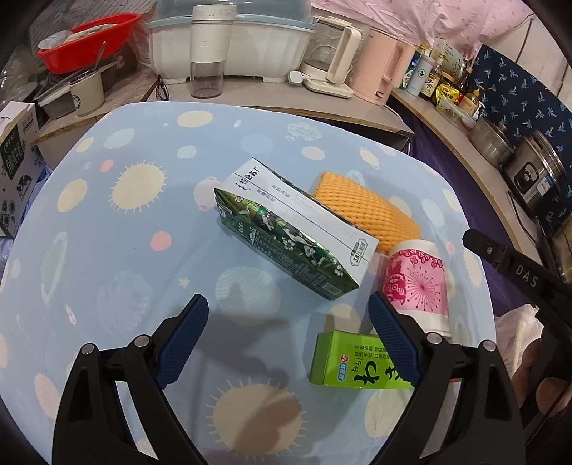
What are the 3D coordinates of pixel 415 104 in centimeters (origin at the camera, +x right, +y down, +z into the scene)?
(43.5, -43.1, 55.5)

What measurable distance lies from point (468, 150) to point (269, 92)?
1.942ft

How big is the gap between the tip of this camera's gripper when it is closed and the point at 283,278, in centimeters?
4.2

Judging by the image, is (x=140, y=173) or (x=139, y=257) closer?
(x=139, y=257)

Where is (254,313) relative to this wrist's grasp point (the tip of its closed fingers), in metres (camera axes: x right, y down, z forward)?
(-0.024, 0.025, 0.021)

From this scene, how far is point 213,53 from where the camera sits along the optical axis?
0.293 meters

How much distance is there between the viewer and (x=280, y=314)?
0.513 feet

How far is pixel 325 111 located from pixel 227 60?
257 mm

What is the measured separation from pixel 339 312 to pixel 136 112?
0.396 meters

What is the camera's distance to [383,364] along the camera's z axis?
12.2 cm

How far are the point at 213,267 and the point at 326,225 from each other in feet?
0.300

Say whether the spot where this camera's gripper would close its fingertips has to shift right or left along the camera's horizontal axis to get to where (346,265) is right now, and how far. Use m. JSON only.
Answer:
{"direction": "right", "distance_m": 0.039}

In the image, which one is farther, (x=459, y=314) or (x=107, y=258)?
(x=459, y=314)

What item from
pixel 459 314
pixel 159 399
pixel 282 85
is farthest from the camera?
pixel 282 85

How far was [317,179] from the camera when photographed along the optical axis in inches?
9.40

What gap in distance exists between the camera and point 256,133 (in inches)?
10.52

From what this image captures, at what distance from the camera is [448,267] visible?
223mm

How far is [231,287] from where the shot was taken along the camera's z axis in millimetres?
158

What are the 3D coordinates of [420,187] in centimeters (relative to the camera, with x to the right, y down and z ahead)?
(20.9, -7.0, 29.4)

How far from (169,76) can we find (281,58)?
0.883 ft

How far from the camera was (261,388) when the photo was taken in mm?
122

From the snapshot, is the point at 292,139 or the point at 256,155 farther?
the point at 292,139

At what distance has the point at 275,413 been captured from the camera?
0.373 ft

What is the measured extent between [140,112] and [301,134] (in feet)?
0.862

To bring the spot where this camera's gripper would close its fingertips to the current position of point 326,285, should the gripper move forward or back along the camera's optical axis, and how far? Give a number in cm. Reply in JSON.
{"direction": "forward", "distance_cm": 2.3}

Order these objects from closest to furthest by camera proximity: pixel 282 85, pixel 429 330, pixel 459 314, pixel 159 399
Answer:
pixel 159 399
pixel 429 330
pixel 459 314
pixel 282 85

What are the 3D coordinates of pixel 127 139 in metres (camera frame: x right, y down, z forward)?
(-0.214, -0.125, 0.218)
